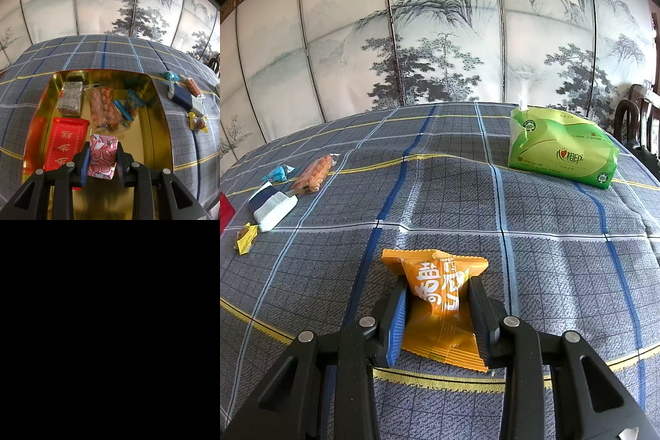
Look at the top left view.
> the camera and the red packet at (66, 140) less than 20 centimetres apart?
yes
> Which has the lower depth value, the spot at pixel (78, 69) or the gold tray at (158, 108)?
the gold tray at (158, 108)
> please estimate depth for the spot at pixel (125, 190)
around 11.6 centimetres
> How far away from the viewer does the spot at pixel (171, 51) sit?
around 40.6 centimetres
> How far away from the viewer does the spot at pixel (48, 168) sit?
around 10.6 centimetres
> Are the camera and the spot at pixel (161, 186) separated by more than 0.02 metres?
yes
